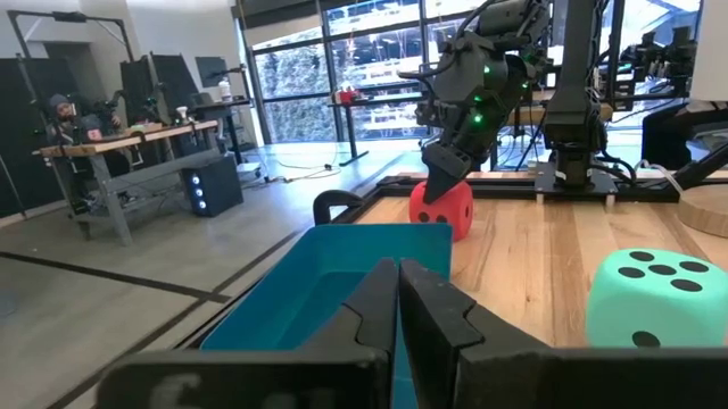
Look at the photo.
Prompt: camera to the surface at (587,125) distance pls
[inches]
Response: Roughly 23.1 inches.

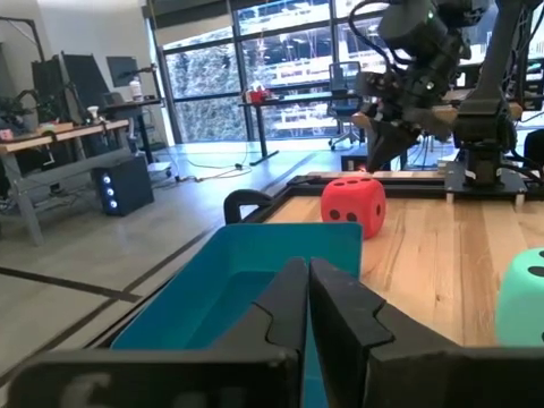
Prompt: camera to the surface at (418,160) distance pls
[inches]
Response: Roughly 117.6 inches.

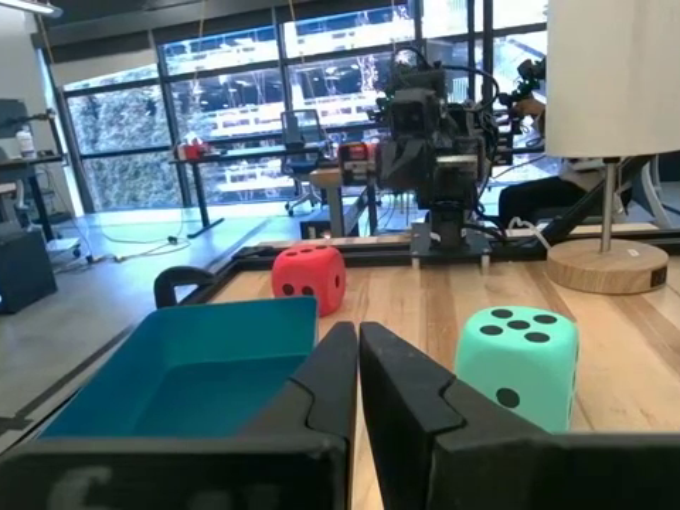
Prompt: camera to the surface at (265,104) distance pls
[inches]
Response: Roughly 177.5 inches.

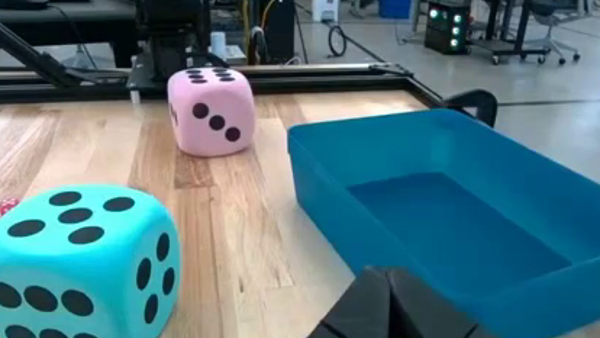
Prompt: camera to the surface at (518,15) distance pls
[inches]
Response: Roughly 194.5 inches.

